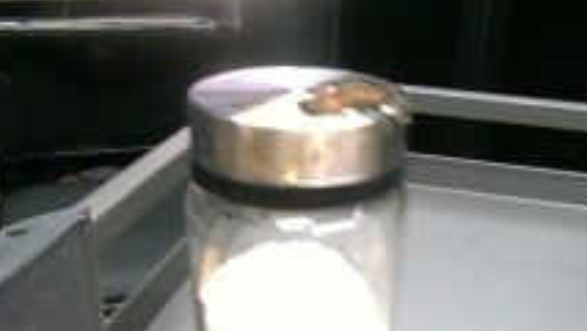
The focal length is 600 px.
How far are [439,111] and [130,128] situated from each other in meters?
0.535

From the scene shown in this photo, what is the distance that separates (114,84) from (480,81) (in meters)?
0.805

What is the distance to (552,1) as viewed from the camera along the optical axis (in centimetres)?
116.7

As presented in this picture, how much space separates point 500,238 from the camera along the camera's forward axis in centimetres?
28.3

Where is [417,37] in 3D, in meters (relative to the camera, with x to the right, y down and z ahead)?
(0.264, -0.270, 1.267)

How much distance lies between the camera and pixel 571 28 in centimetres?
114.3

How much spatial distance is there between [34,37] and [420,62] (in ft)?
2.785

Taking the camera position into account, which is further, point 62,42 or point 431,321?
point 62,42

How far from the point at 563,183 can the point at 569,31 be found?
969 millimetres

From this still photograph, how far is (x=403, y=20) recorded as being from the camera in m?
1.254

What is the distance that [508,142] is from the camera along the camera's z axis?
50.94 inches

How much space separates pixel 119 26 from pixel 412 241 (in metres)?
0.473

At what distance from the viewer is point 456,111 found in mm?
315

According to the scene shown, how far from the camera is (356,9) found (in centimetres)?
124.9

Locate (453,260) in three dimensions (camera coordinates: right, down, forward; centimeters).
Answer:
(7.4, 4.4, 27.0)

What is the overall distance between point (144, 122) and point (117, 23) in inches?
6.01

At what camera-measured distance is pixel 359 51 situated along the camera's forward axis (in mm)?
1278

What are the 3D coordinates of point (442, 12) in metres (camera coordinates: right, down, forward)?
(0.313, -0.319, 1.251)

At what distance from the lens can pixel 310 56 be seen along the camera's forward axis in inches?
88.76
